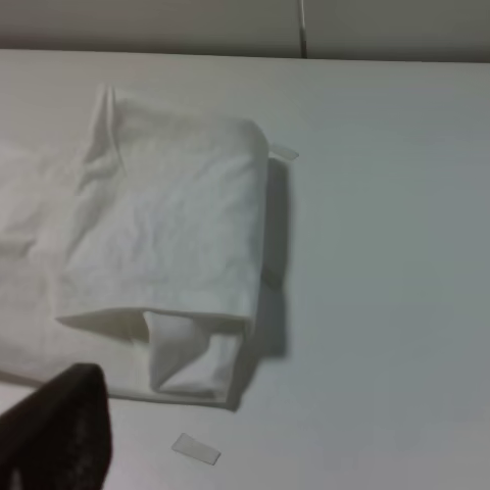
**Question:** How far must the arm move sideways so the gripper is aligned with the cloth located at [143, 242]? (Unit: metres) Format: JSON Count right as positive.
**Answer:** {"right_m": -0.132}

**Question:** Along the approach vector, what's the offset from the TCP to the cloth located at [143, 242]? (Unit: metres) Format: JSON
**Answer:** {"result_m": 0.316}

